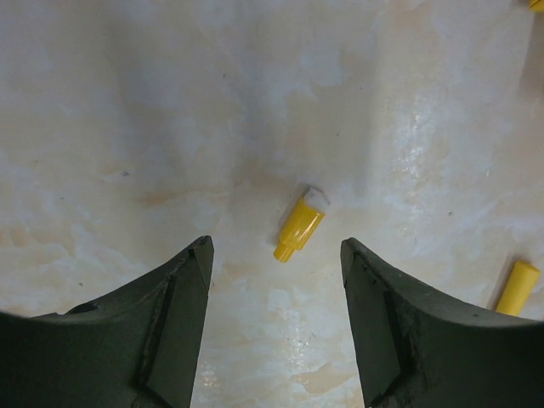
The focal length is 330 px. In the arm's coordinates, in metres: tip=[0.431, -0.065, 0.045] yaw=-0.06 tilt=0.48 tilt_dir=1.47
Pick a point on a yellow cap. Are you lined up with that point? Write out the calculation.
Yellow cap: at (284, 251)
Going straight down, the gripper lands at: (278, 220)
Error right in the image ~ 0.003 m
Error up in the image ~ -0.014 m
Image right, in the arm's axes = (cos(yaw), sin(yaw)) = (cos(-0.06), sin(-0.06)) = (0.998, -0.060)
Image up, in the arm's axes = (-sin(yaw), cos(yaw)) = (0.060, 0.998)
Move = error right * image right + error up * image up = 0.003 * (0.998, -0.060) + (-0.014) * (0.060, 0.998) = (0.002, -0.014) m
Target = tip + move = (0.431, -0.065) + (0.002, -0.014) = (0.433, -0.079) m
Length of the move = sqrt(0.002**2 + (-0.014)**2) = 0.014 m
Lined up (within 0.02 m)? 0.014 < 0.02, so yes
